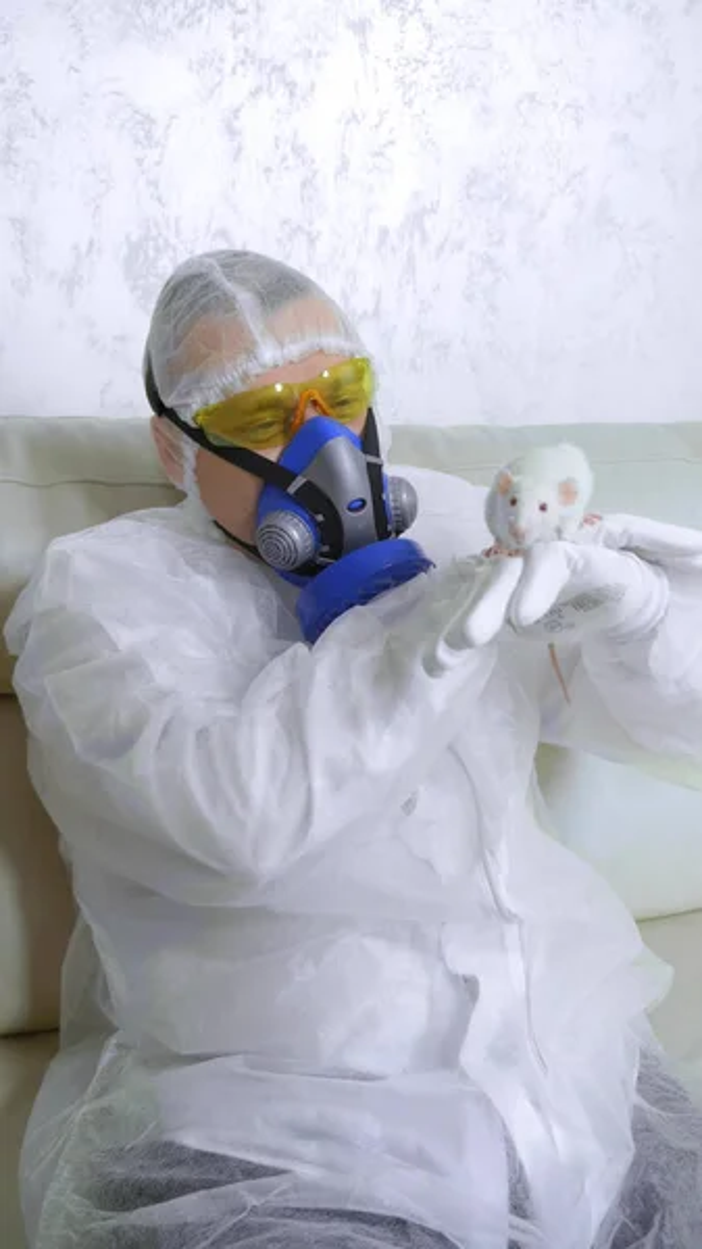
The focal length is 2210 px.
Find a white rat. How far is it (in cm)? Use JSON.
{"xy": [540, 506], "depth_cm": 155.1}
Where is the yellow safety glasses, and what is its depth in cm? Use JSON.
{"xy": [290, 406], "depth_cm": 176.6}
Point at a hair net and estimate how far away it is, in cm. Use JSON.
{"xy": [238, 327], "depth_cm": 178.2}
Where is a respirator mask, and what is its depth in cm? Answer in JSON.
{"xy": [315, 488], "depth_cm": 175.1}
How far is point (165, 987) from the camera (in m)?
1.70
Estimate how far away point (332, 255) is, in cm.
233.6
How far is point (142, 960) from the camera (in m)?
1.74
